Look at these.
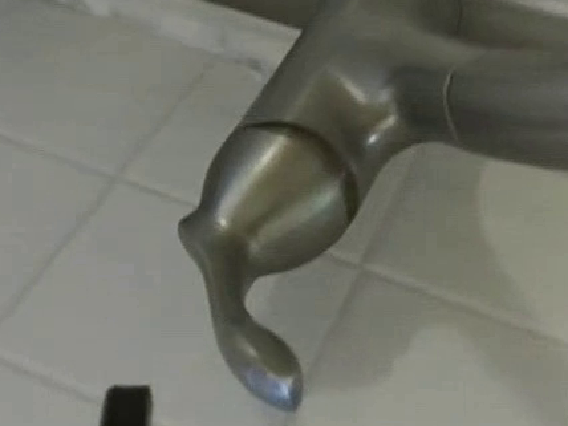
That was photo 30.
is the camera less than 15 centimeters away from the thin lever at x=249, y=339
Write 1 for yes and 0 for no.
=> 0
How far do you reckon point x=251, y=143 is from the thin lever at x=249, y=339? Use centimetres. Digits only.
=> 6.4
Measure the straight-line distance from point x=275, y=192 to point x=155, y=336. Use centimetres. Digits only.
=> 8.3
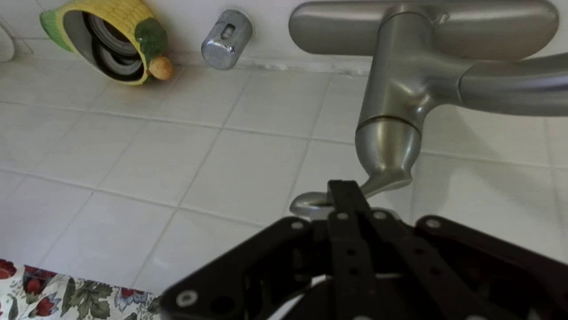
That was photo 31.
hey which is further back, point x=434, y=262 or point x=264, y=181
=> point x=264, y=181
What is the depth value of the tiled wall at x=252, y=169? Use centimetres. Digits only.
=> 34.4
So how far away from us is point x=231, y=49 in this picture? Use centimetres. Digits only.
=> 36.3
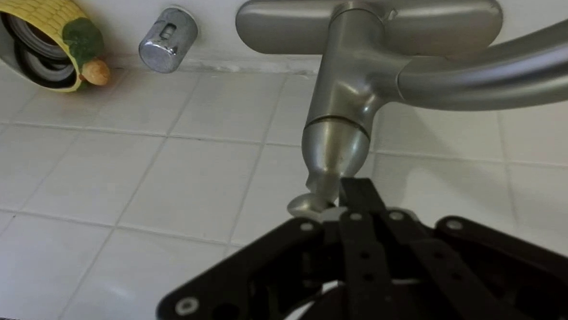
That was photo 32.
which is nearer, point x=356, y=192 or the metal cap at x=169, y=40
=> point x=356, y=192
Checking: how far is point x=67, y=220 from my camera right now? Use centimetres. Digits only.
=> 33.6
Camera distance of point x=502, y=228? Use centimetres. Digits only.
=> 26.7
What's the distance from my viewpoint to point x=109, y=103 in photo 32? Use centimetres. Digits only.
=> 43.5
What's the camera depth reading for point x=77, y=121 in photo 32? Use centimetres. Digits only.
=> 42.3
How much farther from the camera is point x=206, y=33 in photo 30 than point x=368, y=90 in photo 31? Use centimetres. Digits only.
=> 22.0
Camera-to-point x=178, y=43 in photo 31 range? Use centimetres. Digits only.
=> 45.6
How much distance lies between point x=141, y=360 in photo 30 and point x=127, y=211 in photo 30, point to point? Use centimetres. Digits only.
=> 7.9
